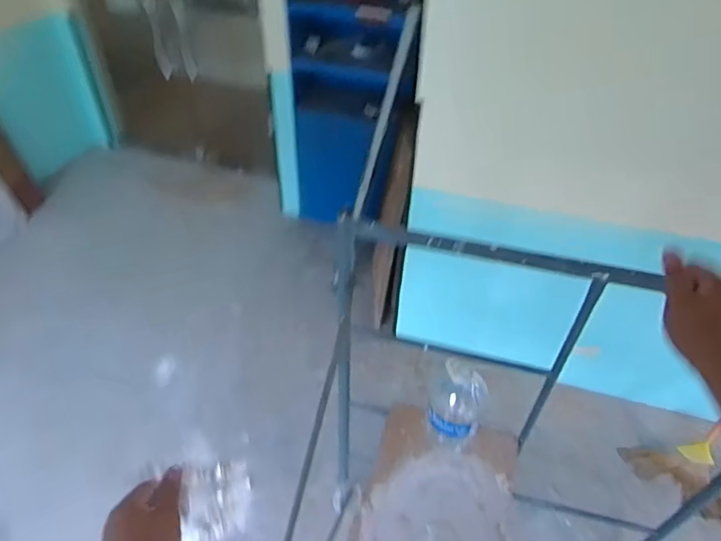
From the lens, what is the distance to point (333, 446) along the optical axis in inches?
85.14

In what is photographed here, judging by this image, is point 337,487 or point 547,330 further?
point 547,330

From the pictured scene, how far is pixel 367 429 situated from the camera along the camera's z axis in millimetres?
2141

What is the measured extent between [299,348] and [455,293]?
88.7cm

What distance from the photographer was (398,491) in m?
1.51

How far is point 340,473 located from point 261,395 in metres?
0.79

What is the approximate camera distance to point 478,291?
2530mm

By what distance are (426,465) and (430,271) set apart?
1.16 m

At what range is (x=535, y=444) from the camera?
7.714 ft

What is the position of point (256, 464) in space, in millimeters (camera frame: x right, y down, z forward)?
(-510, 946, 2581)

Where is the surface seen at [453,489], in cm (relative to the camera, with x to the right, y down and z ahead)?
(26.7, 62.9, 152.5)

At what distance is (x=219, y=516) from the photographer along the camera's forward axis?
2303 mm

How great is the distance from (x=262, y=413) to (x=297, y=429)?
0.660 feet

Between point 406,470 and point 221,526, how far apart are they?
1149mm

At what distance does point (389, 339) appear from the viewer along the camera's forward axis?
9.331 ft

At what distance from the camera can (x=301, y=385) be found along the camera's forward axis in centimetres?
273.3

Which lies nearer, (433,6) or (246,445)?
(433,6)

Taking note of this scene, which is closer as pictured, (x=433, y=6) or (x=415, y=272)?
(x=433, y=6)

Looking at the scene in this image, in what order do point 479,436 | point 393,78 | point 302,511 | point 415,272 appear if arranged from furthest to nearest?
point 415,272
point 393,78
point 302,511
point 479,436

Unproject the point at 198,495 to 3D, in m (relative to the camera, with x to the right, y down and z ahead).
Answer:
(-0.721, 1.001, 2.349)

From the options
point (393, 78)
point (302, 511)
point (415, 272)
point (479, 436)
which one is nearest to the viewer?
point (479, 436)

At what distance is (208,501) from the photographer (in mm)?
2336

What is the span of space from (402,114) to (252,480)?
1845 mm
